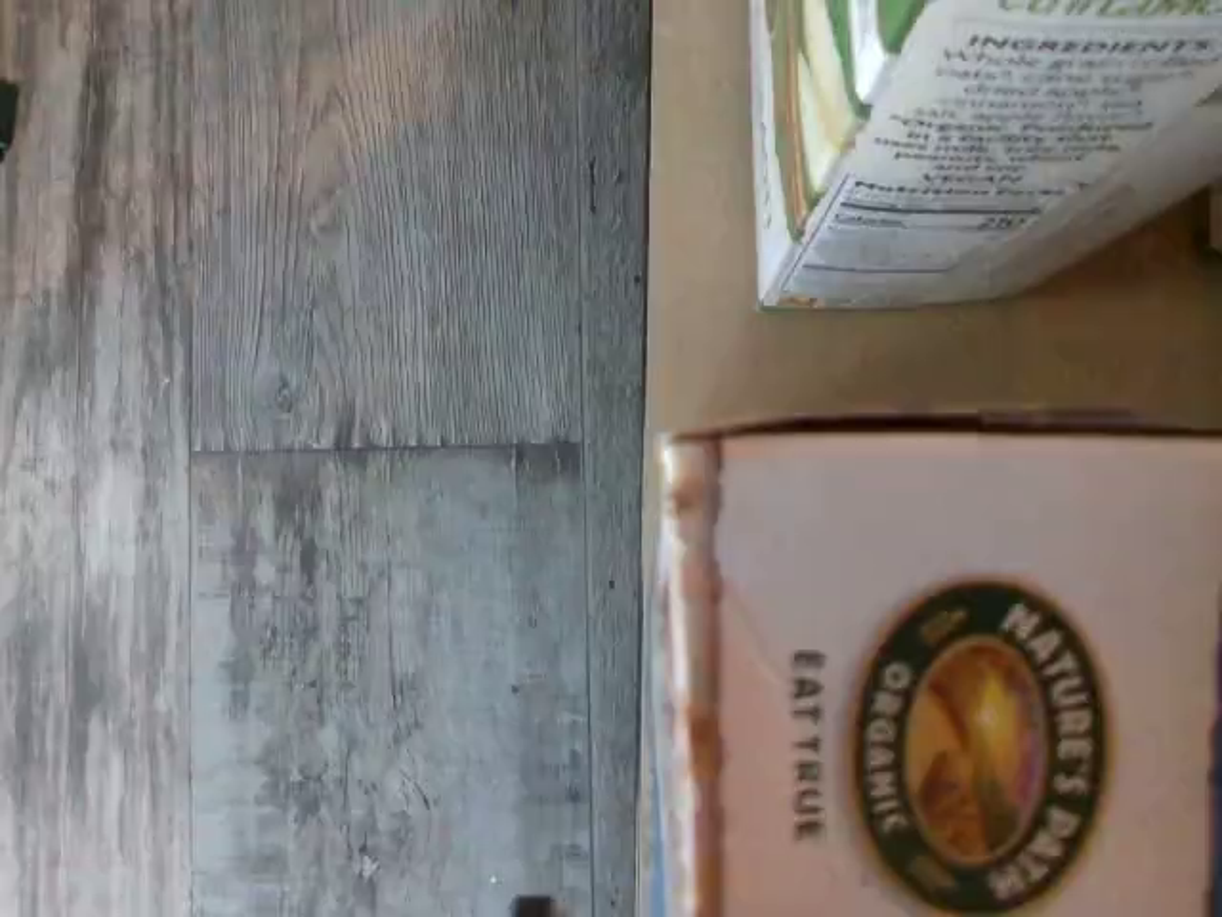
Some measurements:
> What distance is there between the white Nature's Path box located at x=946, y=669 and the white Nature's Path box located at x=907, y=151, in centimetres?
8.6
